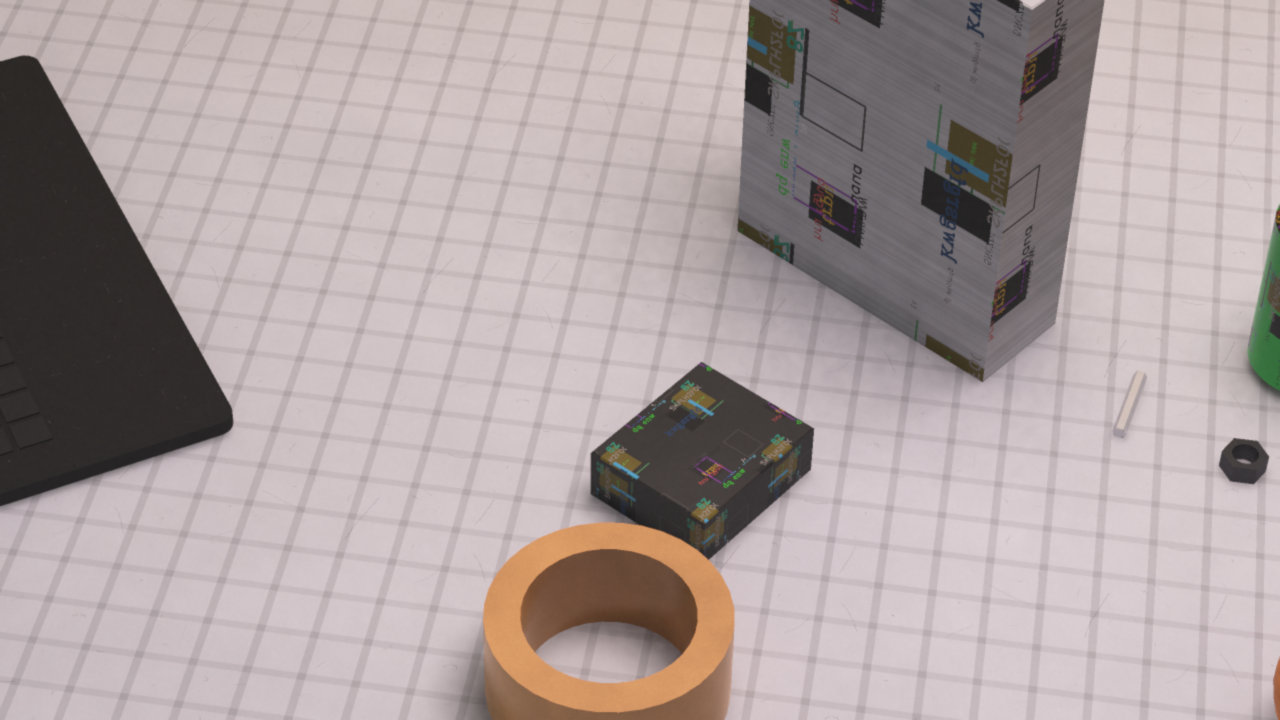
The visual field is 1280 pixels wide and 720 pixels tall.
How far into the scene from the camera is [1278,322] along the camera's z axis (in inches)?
56.80

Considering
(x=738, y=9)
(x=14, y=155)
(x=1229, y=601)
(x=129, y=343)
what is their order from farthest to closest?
(x=738, y=9) > (x=14, y=155) > (x=129, y=343) > (x=1229, y=601)

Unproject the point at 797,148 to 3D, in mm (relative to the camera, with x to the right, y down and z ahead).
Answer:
(77, -103, 1481)

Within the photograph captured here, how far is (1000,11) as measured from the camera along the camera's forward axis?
1.33 m

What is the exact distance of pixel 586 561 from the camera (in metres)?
1.33

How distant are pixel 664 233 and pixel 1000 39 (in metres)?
0.27

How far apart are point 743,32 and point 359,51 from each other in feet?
0.69

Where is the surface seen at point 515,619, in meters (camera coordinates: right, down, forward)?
(-0.053, 0.111, 1.297)

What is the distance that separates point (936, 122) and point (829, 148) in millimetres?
79

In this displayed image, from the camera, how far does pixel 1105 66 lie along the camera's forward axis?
1.65m

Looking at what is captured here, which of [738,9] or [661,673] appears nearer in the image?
[661,673]

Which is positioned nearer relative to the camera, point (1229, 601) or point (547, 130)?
point (1229, 601)

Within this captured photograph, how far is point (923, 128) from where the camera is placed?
1408 mm

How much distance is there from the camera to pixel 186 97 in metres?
1.62

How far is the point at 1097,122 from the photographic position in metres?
1.62

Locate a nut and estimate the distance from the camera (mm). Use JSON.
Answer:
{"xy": [1244, 453], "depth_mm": 1437}

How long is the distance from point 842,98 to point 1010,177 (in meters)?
0.10

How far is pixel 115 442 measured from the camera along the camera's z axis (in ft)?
4.66
